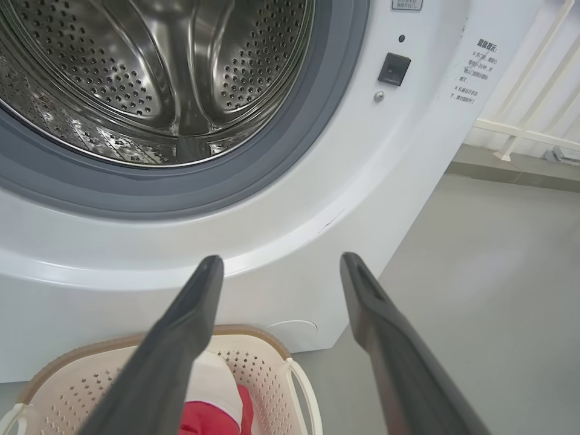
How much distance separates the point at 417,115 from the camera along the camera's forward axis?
259 millimetres

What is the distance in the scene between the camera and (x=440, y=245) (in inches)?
36.88

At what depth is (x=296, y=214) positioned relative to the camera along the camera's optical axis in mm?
309

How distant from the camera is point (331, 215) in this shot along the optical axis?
0.31 meters

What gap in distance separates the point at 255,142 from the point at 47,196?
6.94 inches

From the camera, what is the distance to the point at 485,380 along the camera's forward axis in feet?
1.89

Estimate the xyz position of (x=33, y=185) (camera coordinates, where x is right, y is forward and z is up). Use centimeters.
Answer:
(-20.1, 22.6, 2.6)

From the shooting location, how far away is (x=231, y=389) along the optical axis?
1.071ft

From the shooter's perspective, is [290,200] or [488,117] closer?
[290,200]

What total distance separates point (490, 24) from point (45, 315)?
1.462 ft

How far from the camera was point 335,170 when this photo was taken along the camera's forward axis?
0.945 ft

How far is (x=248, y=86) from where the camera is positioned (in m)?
0.58

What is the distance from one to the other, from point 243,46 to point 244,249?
402mm

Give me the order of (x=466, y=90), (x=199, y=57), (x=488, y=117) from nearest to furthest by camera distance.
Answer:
(x=466, y=90), (x=199, y=57), (x=488, y=117)

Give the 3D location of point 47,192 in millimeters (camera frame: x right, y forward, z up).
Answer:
(-194, 231, 20)

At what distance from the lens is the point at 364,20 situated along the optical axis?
0.697 ft

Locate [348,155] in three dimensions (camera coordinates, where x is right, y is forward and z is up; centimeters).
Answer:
(5.5, 28.1, 5.8)

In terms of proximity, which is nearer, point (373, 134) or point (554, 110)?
point (373, 134)

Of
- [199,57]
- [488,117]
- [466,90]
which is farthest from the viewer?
[488,117]

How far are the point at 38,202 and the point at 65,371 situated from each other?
0.16 meters

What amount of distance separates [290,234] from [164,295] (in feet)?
0.45

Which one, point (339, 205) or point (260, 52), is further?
point (260, 52)

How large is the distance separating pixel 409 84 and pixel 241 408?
0.39m
